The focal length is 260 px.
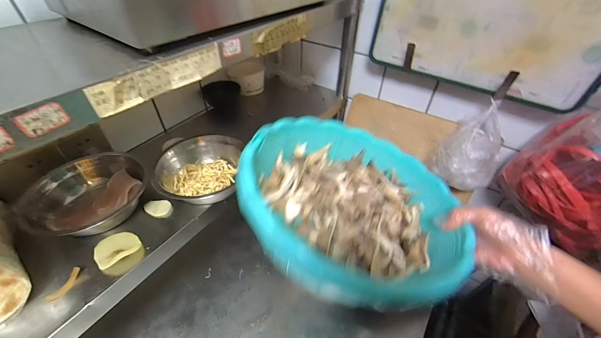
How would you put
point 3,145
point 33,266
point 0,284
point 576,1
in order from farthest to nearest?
point 576,1, point 33,266, point 0,284, point 3,145

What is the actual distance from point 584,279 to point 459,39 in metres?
0.53

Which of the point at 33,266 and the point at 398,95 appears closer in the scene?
the point at 33,266

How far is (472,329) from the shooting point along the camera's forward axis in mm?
971

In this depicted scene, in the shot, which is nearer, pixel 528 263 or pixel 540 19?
pixel 528 263

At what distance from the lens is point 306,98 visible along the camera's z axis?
855 millimetres

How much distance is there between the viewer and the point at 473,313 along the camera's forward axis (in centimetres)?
97.0

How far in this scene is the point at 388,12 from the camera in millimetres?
655

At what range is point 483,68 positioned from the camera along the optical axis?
0.60 meters

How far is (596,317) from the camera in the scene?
285mm

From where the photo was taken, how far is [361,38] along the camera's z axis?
75.1 cm

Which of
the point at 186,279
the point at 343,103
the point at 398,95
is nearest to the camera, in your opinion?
the point at 186,279

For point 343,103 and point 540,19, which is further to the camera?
point 343,103

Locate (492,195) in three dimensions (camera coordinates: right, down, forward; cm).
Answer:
(57.5, 7.9, 78.1)

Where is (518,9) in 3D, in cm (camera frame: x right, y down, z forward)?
(44.0, -32.2, 52.6)

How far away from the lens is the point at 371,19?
2.286ft

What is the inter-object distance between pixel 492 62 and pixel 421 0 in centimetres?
21.7

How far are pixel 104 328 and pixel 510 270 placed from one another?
80.3cm

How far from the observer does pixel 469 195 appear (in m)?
0.76

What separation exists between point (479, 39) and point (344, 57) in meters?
0.34

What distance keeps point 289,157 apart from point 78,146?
479mm

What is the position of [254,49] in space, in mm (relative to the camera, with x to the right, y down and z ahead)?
(-77, -200, 434)

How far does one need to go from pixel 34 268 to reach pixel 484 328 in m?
1.25
